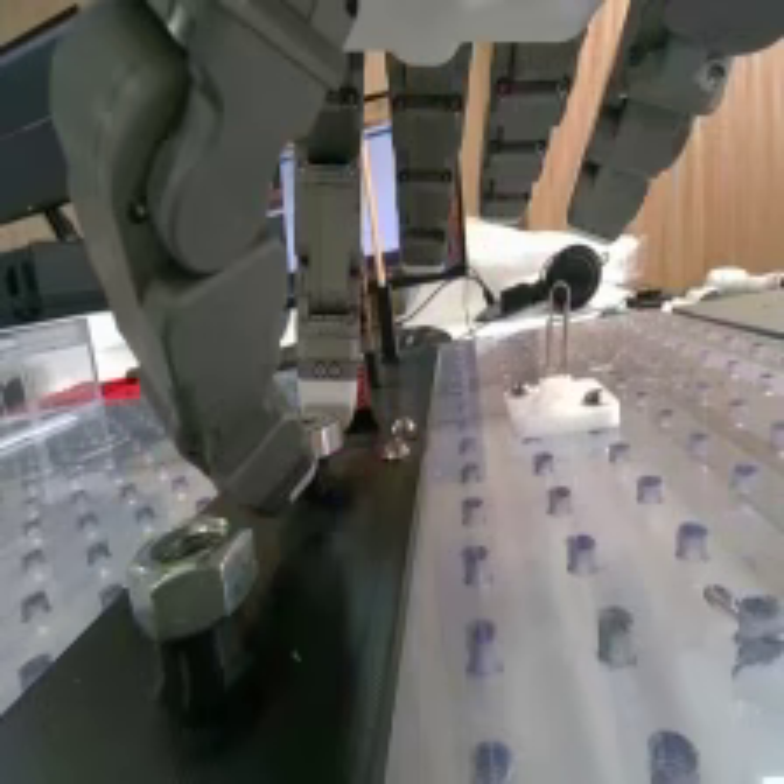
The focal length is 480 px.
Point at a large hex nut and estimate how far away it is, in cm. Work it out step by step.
Location: (194, 575)
Edges: (172, 534), (216, 622)
Size in the image = √((216 - 172)² + (622 - 534)²) = 98 px
Actual size ≈ 1.7 cm
Distance = focal length · actual size / size in the image = 480 · 1.7 / 98 = 8.3 cm
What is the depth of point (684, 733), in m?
0.068
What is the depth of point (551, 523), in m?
0.123
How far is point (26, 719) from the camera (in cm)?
8.3
